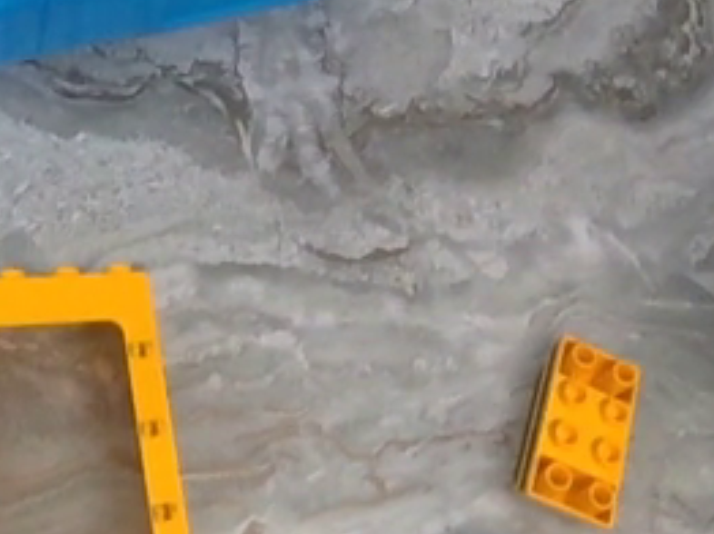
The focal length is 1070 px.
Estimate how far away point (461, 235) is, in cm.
40.9
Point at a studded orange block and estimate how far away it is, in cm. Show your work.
Pixel: (584, 431)
Opposite edges: (562, 513), (599, 348)
Apparent size = sqrt((599 - 562)^2 + (513 - 348)^2) = 169 px
True size ≈ 6.0 cm
Distance from the camera = focal length * true size / apparent size = 1070 * 6.0 / 169 = 38.0 cm
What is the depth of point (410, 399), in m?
0.370
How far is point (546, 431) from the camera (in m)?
0.360
